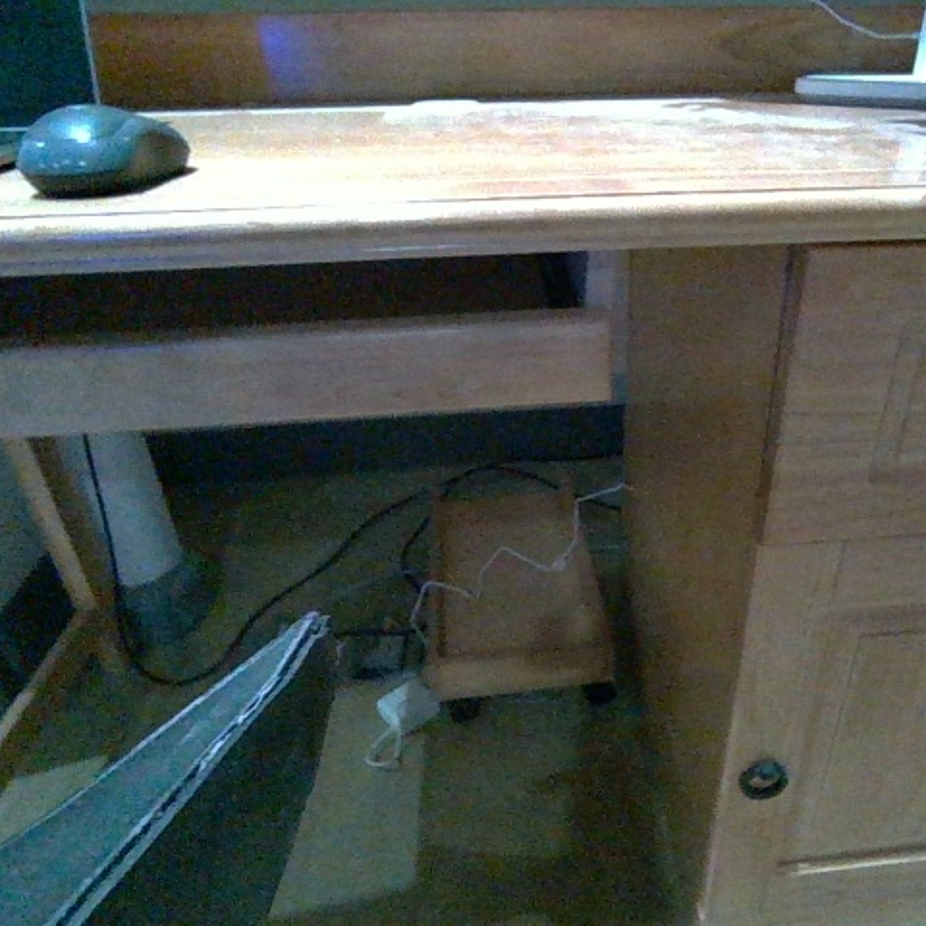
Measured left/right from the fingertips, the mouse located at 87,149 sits 25.9 centimetres left.
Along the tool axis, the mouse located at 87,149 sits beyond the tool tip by 34.0 centimetres.
